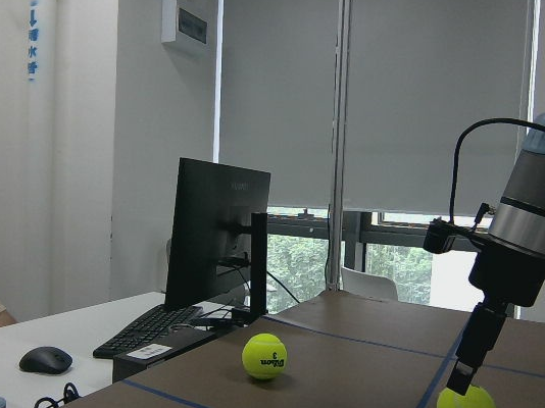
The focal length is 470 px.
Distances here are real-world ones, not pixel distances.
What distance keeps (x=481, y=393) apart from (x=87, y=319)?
1095 millimetres

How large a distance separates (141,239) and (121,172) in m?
0.357

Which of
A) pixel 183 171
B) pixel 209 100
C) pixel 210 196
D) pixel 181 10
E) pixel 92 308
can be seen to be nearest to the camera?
pixel 183 171

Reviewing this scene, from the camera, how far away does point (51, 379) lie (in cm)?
92.6

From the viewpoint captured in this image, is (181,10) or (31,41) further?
(181,10)

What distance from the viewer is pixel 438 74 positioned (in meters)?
2.392

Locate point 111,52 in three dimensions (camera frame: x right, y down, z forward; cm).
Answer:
(-74.7, -70.5, 224.1)

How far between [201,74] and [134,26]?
21.39 inches

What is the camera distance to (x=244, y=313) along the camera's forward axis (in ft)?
4.409

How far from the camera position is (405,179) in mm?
2470

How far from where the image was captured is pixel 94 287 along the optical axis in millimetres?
2292

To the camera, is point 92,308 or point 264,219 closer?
point 264,219

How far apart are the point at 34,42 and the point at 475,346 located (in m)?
2.432

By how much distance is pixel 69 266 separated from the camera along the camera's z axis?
2.357 meters

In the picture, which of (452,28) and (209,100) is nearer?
(452,28)

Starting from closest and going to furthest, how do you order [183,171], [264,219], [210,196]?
[183,171] → [210,196] → [264,219]

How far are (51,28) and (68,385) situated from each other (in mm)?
2107

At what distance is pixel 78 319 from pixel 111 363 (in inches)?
14.31

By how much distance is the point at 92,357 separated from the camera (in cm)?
104.8

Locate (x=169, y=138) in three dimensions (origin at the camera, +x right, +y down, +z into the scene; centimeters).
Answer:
(-55.2, -35.5, 257.9)

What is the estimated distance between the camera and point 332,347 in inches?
34.52

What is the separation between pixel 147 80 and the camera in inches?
95.21

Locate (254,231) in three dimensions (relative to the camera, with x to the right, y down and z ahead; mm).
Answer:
(-44, 67, 1170)
